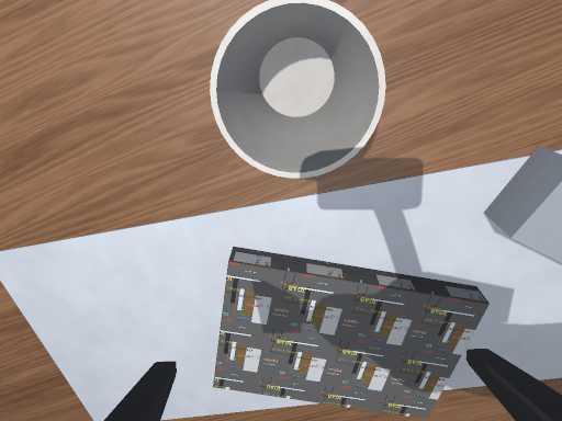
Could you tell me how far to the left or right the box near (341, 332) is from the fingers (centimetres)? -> Something like 4.4 centimetres right.
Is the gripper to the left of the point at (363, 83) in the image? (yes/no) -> yes
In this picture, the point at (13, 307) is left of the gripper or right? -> Confirmed: left.
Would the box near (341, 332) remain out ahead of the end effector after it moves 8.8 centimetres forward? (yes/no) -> yes
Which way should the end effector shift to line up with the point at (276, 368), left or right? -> Going by the photo, left.
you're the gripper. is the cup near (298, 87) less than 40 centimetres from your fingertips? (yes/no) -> yes
